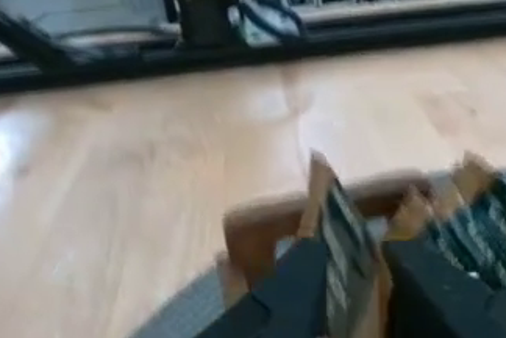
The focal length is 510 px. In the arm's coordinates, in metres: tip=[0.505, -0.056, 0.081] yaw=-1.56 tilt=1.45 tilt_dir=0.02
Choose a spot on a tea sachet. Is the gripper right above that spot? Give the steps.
Tea sachet: at (345, 230)
Going straight down, the gripper lands at: (355, 303)
Gap right in the image ≈ -0.001 m
Gap up in the image ≈ 0.018 m
Image right, in the arm's axes = (cos(yaw), sin(yaw)) = (cos(-1.56), sin(-1.56)) = (0.011, -1.000)
Image up, in the arm's axes = (-sin(yaw), cos(yaw)) = (1.000, 0.011)
Move = gap right × image right + gap up × image up = -0.001 × (0.011, -1.000) + 0.018 × (1.000, 0.011) = (0.018, 0.001) m
New position = tip + move = (0.505, -0.056) + (0.018, 0.001) = (0.523, -0.055) m
Distance to move = √(0.018² + 0.001²) = 0.018 m
Lined up (within 0.02 m)? 0.018 < 0.02, so yes
